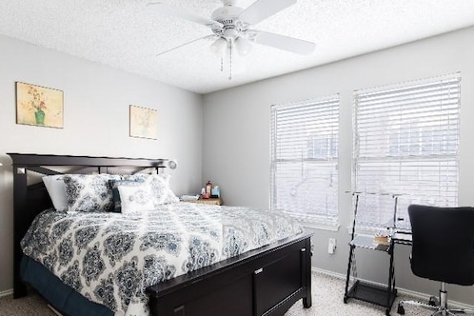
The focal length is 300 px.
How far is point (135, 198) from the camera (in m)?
2.88
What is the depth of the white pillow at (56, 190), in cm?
286.7
